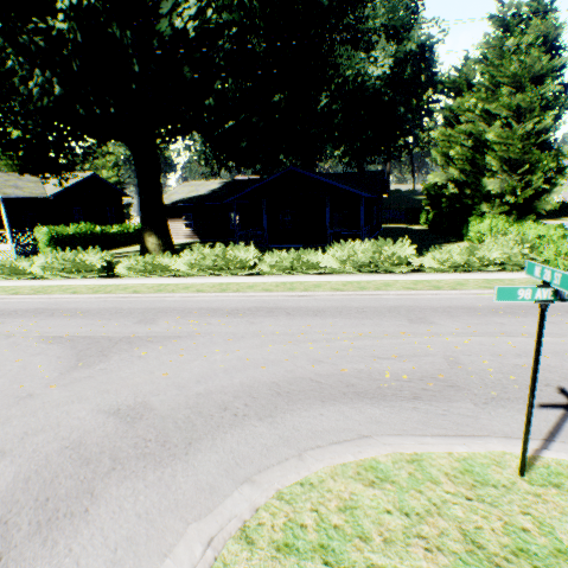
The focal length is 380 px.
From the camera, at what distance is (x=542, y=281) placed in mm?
3829

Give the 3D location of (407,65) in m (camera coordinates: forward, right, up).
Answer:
(40.45, 12.95, 22.60)

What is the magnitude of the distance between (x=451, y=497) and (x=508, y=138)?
1051 inches

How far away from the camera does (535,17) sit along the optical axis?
4298 cm

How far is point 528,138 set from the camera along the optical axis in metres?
24.4

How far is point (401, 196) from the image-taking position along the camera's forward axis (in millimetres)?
71040

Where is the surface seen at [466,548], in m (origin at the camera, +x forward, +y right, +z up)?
(3.36, 1.72, -2.50)

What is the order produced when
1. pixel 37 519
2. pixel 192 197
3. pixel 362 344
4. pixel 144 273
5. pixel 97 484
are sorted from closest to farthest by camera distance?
pixel 37 519 < pixel 97 484 < pixel 362 344 < pixel 144 273 < pixel 192 197

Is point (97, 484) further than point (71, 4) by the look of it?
No

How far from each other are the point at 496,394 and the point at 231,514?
477 cm

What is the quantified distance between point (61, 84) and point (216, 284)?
32.4 feet

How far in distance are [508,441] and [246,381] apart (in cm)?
445

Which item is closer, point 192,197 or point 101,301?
point 101,301

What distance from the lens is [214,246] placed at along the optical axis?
107ft

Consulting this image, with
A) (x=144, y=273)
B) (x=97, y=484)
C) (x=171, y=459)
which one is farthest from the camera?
(x=144, y=273)

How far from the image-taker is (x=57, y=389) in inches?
291

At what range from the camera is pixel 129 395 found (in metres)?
6.96

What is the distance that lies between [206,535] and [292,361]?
4461 millimetres

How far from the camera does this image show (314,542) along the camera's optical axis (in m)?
3.55

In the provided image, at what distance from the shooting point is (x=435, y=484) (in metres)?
4.19

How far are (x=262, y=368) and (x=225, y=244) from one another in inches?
1037

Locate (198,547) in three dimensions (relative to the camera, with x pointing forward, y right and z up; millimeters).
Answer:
(3688, -850, -2644)
